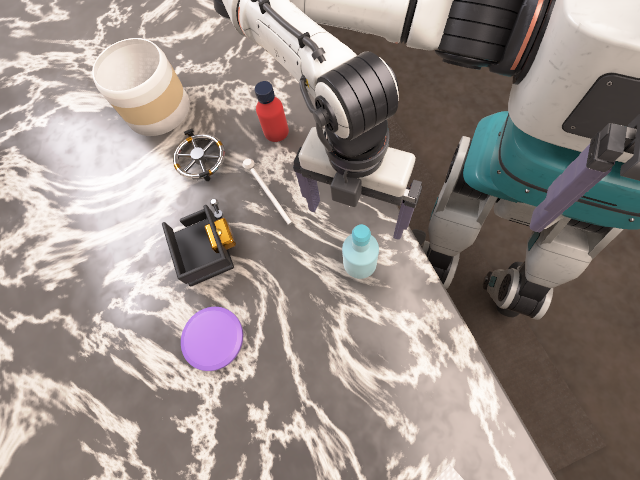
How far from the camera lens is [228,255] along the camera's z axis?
28.44 inches

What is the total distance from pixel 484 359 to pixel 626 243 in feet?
4.481

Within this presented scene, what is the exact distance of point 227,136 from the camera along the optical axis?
834mm

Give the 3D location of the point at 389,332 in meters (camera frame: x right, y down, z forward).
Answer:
(0.119, 0.158, 0.653)

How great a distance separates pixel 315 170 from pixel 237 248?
13.05 inches

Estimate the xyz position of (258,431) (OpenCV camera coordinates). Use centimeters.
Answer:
(-9.9, 30.7, 61.4)

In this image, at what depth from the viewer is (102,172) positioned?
827mm

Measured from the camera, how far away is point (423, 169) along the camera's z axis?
1.749 m

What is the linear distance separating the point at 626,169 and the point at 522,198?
40.9 cm

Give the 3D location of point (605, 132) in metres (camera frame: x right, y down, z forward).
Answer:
(0.207, -0.078, 0.277)

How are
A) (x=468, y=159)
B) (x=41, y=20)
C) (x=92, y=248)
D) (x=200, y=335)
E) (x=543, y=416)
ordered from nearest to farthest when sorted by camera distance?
(x=200, y=335) → (x=92, y=248) → (x=468, y=159) → (x=41, y=20) → (x=543, y=416)

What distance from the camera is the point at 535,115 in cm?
48.4

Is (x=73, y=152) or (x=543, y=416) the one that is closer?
(x=73, y=152)

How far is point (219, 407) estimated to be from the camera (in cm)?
63.2

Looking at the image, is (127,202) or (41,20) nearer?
(127,202)

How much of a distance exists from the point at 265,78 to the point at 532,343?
1.320m

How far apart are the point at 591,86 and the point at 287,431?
2.023 ft

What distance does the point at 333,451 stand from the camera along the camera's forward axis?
595mm

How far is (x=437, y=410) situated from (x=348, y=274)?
26.3cm

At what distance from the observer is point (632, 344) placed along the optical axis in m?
1.419

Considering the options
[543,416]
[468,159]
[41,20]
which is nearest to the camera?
[468,159]

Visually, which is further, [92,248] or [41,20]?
[41,20]

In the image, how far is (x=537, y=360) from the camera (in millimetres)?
1415
